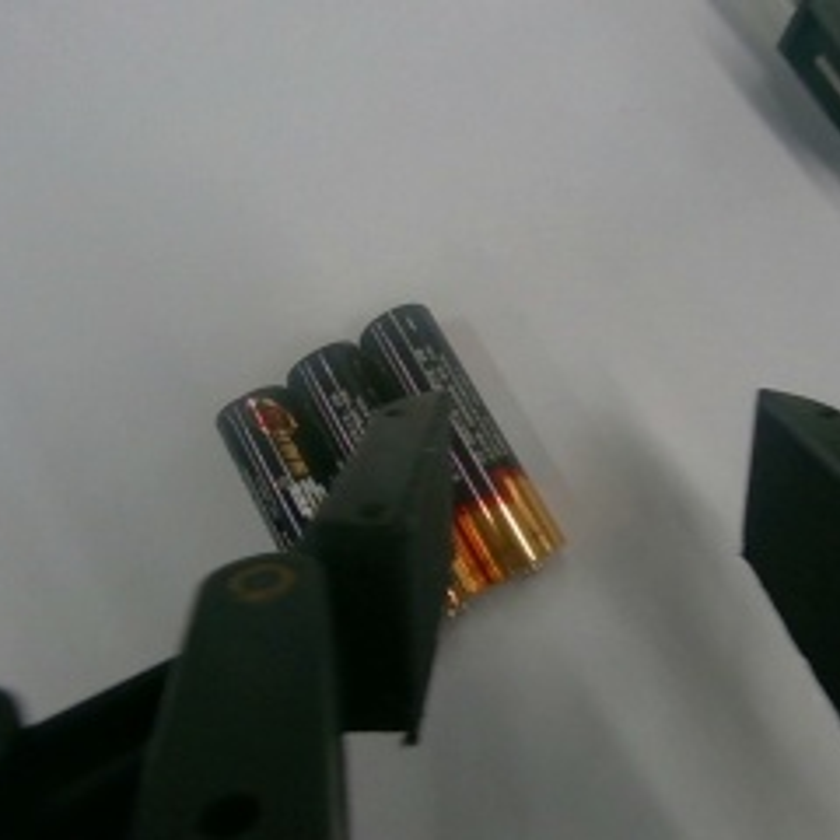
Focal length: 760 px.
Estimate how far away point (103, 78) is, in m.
0.155
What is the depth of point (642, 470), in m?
0.136
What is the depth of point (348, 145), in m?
0.151
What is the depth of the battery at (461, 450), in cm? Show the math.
Physical size ~ 4.9 cm
Endpoints: (381, 315), (531, 568)
Apparent size = sqrt((531 - 381)**2 + (568 - 315)**2) = 294 px
Depth = focal length * physical size / apparent size = 760 * 4.9 / 294 = 12.7 cm
